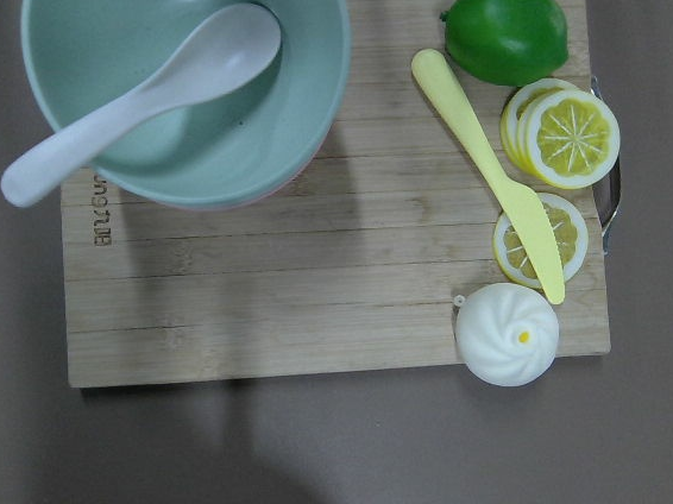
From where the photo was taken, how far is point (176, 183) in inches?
10.16

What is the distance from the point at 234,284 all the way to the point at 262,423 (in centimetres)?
9.0

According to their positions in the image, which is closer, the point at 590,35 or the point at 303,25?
the point at 303,25

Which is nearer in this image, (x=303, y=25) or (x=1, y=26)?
(x=303, y=25)

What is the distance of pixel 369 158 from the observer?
13.33 inches

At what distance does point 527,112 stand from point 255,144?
16.8cm

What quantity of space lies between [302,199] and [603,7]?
0.774ft

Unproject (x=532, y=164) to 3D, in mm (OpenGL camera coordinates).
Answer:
(117, 52, -330)

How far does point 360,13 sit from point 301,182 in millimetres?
112

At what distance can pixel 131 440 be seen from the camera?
336 millimetres

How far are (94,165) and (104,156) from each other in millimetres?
12

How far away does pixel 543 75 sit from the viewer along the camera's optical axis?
32.2cm

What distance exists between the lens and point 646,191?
1.184 feet

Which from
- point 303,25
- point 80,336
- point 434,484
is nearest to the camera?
point 303,25

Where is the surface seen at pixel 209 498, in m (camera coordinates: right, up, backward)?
(-0.079, -0.153, -0.339)

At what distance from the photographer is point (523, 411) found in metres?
0.352

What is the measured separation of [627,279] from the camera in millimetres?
359

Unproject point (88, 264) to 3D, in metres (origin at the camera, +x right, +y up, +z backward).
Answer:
(-0.149, -0.008, -0.326)

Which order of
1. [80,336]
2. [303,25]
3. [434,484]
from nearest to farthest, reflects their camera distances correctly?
[303,25] < [80,336] < [434,484]

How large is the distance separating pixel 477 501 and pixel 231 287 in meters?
0.206

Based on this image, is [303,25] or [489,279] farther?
[489,279]

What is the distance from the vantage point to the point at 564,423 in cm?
35.3

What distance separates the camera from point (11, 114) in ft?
1.107
